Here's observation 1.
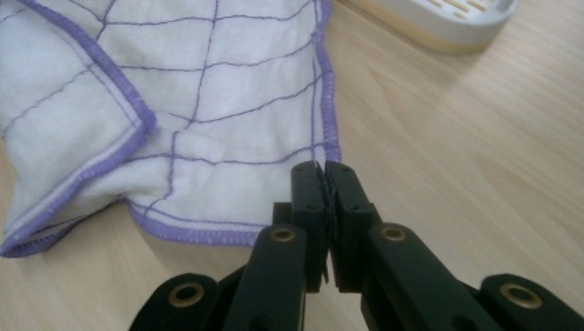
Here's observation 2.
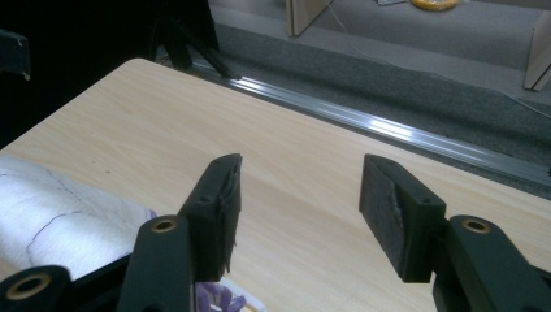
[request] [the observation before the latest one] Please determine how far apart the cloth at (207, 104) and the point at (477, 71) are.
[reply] Approx. 17.6 cm.
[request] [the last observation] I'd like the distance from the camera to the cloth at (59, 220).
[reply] Approx. 10.3 cm.
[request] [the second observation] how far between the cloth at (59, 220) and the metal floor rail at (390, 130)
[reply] Approx. 119.5 cm.
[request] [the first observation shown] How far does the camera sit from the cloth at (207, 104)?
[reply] Approx. 17.9 cm.
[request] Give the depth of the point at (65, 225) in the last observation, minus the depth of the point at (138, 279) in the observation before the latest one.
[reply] -4.3 cm.
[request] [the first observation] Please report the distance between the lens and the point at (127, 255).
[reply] Approx. 14.9 cm.
